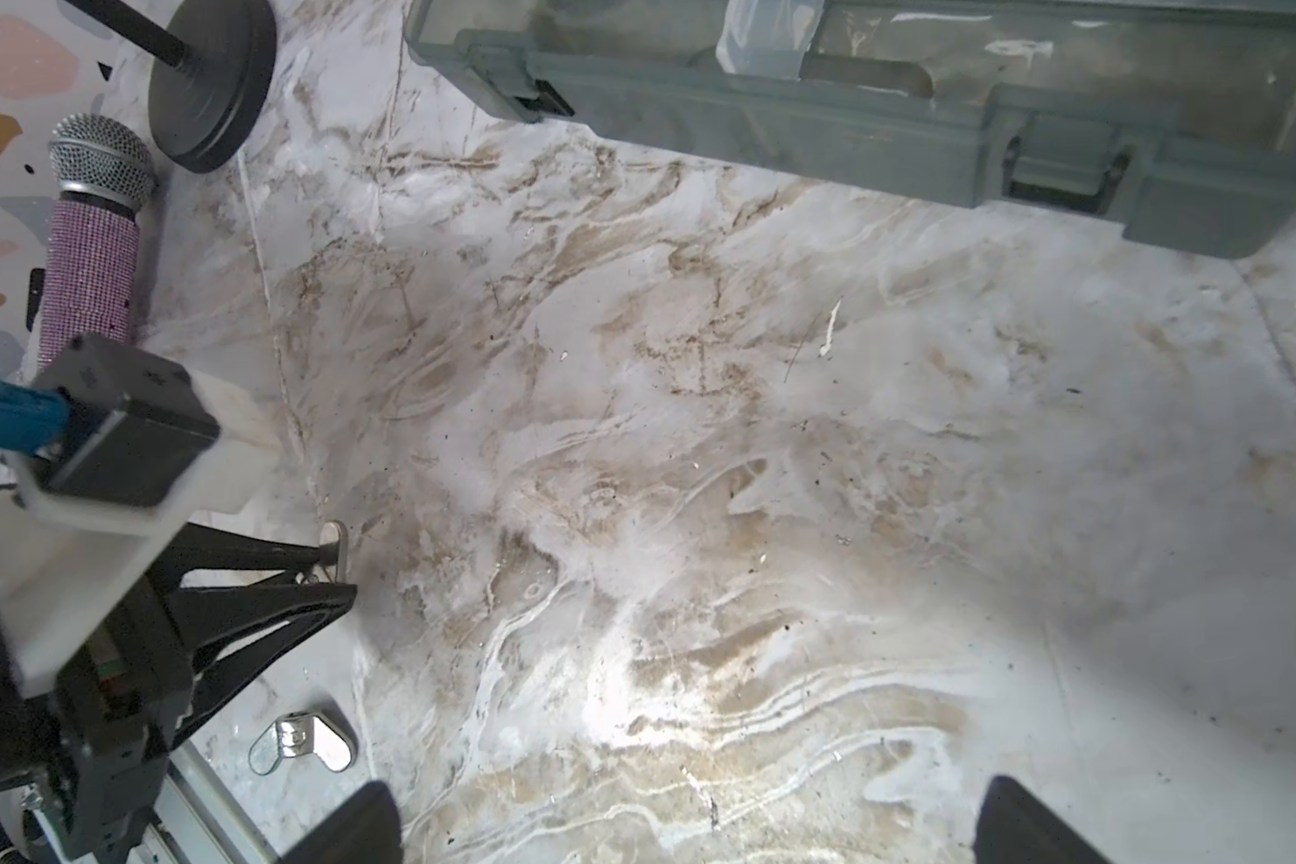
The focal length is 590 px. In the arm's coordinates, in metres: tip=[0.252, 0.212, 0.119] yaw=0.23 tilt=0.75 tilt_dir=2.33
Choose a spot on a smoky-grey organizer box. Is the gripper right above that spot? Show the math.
Smoky-grey organizer box: at (1247, 122)
Where the gripper would land: (830, 699)
Gap right in the image ≈ 0.117 m
Gap up in the image ≈ 0.148 m
Image right, in the arm's axes = (cos(yaw), sin(yaw)) = (cos(0.23), sin(0.23)) = (0.974, 0.228)
Image up, in the arm's axes = (-sin(yaw), cos(yaw)) = (-0.228, 0.974)
Move = gap right × image right + gap up × image up = 0.117 × (0.974, 0.228) + 0.148 × (-0.228, 0.974) = (0.080, 0.171) m
Goal = tip + move = (0.252, 0.212) + (0.080, 0.171) = (0.332, 0.383) m
Length of the move = √(0.080² + 0.171²) = 0.189 m
Lined up (within 0.02 m)? 0.189 ≥ 0.02, so no
